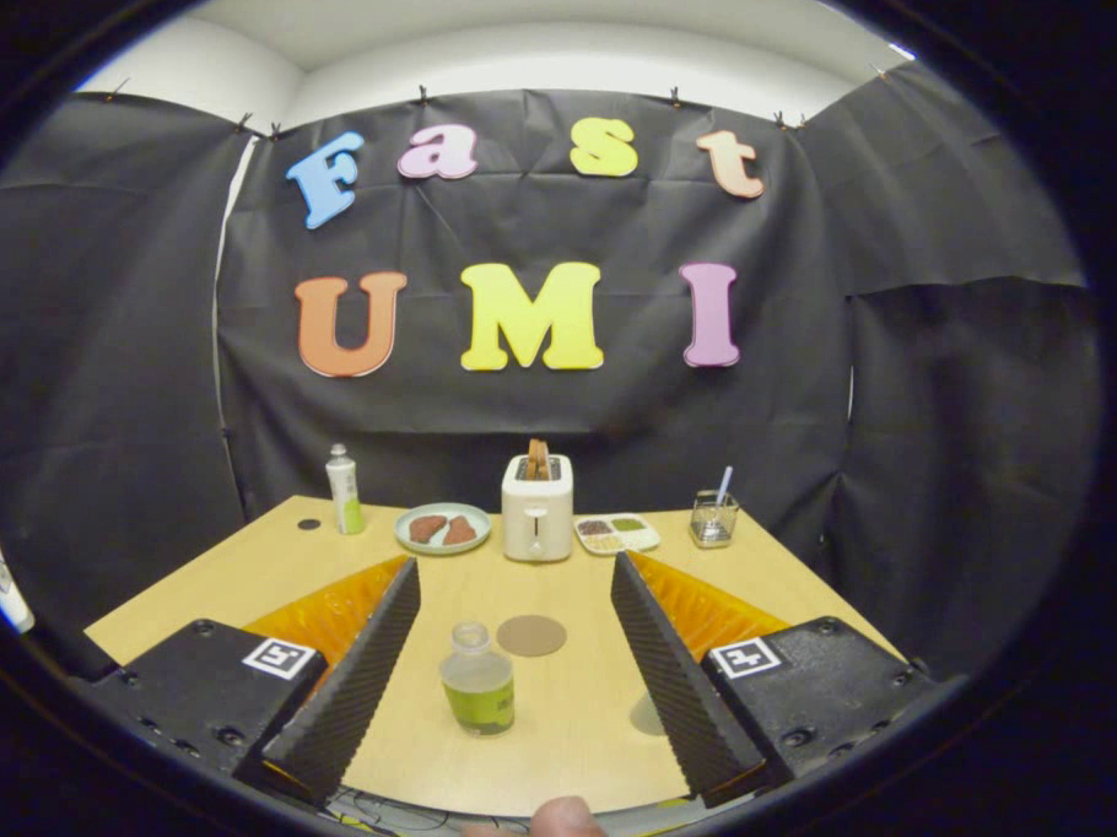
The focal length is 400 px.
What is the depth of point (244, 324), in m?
0.88
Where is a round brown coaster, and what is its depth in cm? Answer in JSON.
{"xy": [529, 636], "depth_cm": 44.1}
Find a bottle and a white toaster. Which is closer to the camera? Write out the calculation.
Bottle: at (475, 669), depth ≈ 24.6 cm
White toaster: at (535, 501), depth ≈ 61.3 cm
Comparison: 24.6 < 61.3
Closer: bottle
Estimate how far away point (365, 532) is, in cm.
72.7
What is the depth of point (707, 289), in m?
0.89
